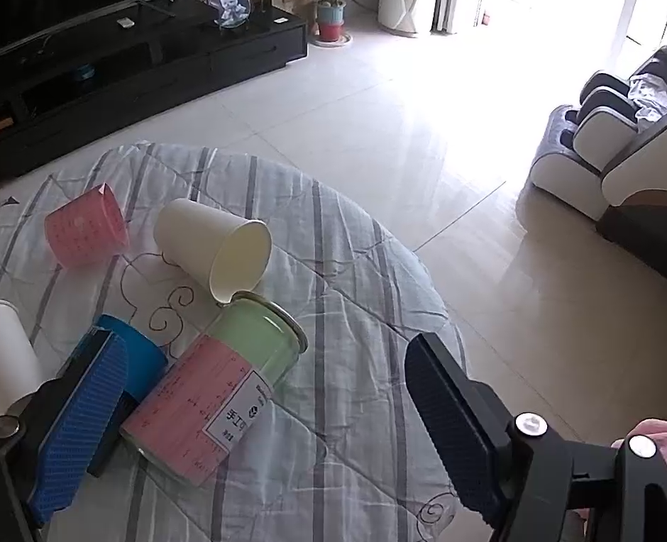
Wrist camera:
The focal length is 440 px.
- depth from camera for point (609, 201)
a) 69 centimetres b) 132 centimetres c) 250 centimetres
- b)
- Okay, point (306, 267) versus point (539, 173): which one's closer to the camera?
a) point (306, 267) b) point (539, 173)
- a)
- Camera-to-point (313, 50) range?
a) 51 centimetres b) 210 centimetres c) 428 centimetres d) 103 centimetres
- b)
- Which is closer to where the photo was taken from, point (236, 258) or point (465, 157)?
a) point (236, 258) b) point (465, 157)
- a)
- Report the point-to-point distance between point (539, 173) and point (450, 194).
a) 38 centimetres b) 19 centimetres
- a)
- What's the depth to point (450, 194)?
a) 314 centimetres b) 151 centimetres
- b)
- Give the 3D distance separating point (609, 201) and point (306, 267).
a) 62 centimetres b) 139 centimetres c) 42 centimetres d) 93 centimetres
- b)
